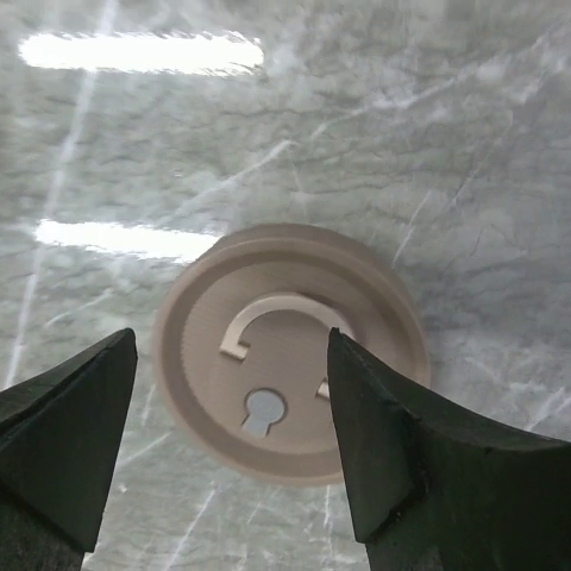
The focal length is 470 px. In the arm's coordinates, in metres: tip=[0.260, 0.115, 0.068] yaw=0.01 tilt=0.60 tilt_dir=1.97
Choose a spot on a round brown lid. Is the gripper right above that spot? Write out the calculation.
Round brown lid: at (245, 320)
Spot straight below the gripper: (256, 301)
Gap right in the picture ≈ -0.004 m
Gap up in the picture ≈ -0.008 m
Picture right, in the arm's axes = (cos(yaw), sin(yaw)) = (cos(0.01), sin(0.01)) = (1.000, 0.010)
Picture up, in the arm's axes = (-sin(yaw), cos(yaw)) = (-0.010, 1.000)
Move = gap right × picture right + gap up × picture up = -0.004 × (1.000, 0.010) + (-0.008) × (-0.010, 1.000) = (-0.004, -0.008) m
New position = tip + move = (0.260, 0.115) + (-0.004, -0.008) = (0.256, 0.107) m
Distance to move = √((-0.004)² + (-0.008)²) = 0.009 m
Lined up (within 0.02 m)? 0.009 < 0.02, so yes
